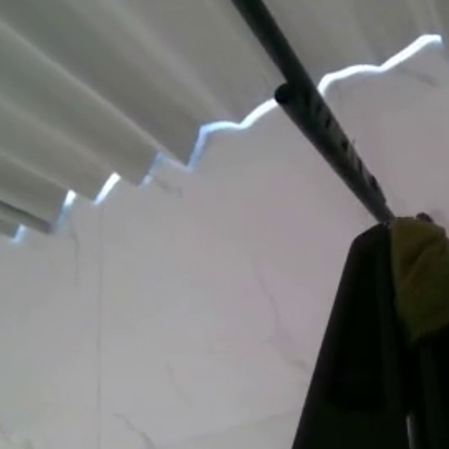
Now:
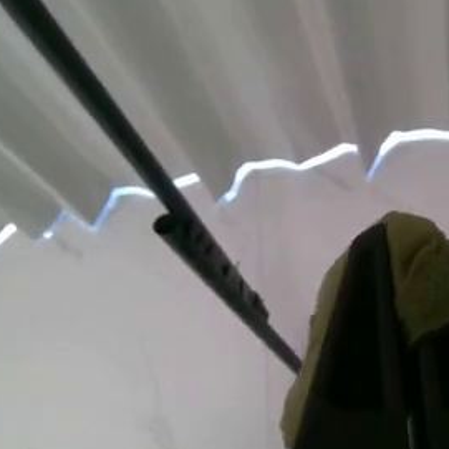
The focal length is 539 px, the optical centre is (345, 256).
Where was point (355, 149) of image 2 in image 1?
[438, 39]
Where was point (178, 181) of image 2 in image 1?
[258, 109]
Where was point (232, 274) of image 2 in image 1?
[351, 151]
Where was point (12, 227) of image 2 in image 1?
[115, 176]
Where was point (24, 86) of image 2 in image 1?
[105, 27]
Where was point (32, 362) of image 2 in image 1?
[157, 295]
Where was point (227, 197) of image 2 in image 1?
hidden
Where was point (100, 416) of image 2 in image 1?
[227, 336]
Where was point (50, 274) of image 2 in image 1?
[157, 214]
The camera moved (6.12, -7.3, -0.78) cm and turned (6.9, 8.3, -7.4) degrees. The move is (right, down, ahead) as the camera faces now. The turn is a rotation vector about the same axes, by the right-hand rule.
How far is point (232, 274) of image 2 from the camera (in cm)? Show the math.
In image 1: (351, 151)
Lens distortion: small
Corrected for the turn = (351, 151) rotated by (-6.9, -8.3, 7.4) degrees = (282, 213)
Disparity in y = 213 − 274 = -61 px
Pixels from centre = 213 − 256 = -43 px
Depth = (focal length × move down − pixels from centre × move ahead) ÷ disparity = (539 × (-7.3) − (-43) × (-0.78)) ÷ (-61) = (-3934.7 − 33.54) ÷ (-61) = -3968.24 ÷ (-61) = 65.1 cm
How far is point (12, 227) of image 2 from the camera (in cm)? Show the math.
In image 1: (115, 176)
Lens distortion: too large to triangulate
Estimated depth ≈ 153.3 cm
